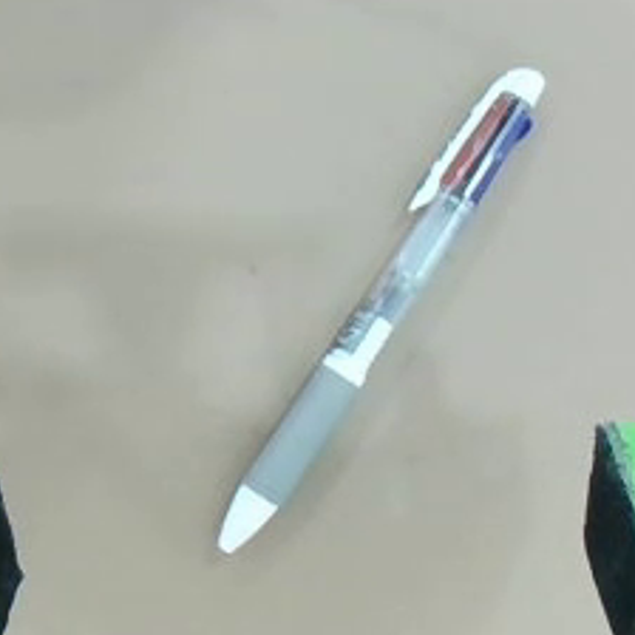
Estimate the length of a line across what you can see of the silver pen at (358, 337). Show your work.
Physical size ≈ 14.2 cm
Opposite edges: (222, 551), (531, 69)
Apparent size = √((531 - 222)² + (551 - 69)²) = 573 px
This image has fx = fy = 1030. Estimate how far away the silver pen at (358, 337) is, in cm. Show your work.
Distance from the camera = focal length × physical size / apparent size = 1030 × 14.2 / 573 = 25.5 cm
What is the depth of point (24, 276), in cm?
24.1
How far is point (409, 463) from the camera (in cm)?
24.9
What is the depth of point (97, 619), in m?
0.235
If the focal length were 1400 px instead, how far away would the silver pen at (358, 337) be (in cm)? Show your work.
Distance from the camera = focal length × physical size / apparent size = 1400 × 14.2 / 573 = 34.7 cm
